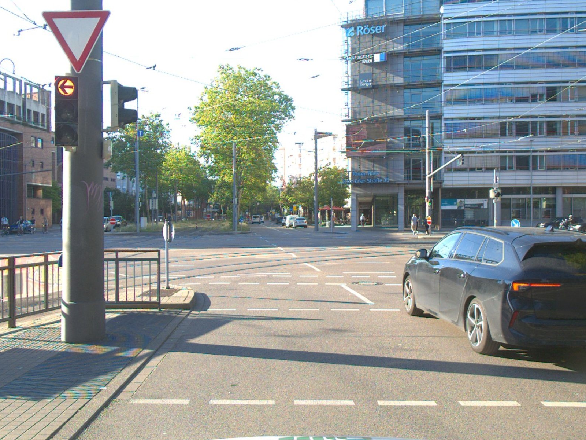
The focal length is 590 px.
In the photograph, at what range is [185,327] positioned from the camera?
8469 mm

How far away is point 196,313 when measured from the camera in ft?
32.2

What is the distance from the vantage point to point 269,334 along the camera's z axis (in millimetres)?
7957

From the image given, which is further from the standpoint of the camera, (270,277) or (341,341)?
(270,277)

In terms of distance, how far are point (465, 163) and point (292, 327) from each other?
55.1 meters

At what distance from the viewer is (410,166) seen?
2469 inches

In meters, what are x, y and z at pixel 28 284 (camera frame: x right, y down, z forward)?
(-3.91, 0.91, 8.75)

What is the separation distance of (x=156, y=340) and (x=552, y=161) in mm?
58934

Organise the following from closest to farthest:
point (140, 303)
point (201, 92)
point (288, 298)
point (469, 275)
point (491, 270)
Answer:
point (491, 270)
point (469, 275)
point (140, 303)
point (288, 298)
point (201, 92)

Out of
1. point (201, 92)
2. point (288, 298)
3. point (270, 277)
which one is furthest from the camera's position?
point (201, 92)

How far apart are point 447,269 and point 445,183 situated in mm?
54340

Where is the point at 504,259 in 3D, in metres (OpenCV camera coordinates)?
(2.45, 0.44, 6.87)

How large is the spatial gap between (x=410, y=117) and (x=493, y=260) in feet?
189

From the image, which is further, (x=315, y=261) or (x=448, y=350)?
(x=315, y=261)

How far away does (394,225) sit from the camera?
68428 millimetres

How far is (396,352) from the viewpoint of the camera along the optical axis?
22.9 feet

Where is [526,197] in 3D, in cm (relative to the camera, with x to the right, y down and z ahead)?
(2389, -221, 6047)

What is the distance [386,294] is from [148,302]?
488cm

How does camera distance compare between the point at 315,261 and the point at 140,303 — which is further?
the point at 315,261

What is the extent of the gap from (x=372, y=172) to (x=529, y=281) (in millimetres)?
57061

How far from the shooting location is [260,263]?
67.7 feet

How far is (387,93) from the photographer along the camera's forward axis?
63464 mm

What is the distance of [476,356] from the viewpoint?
6744 millimetres
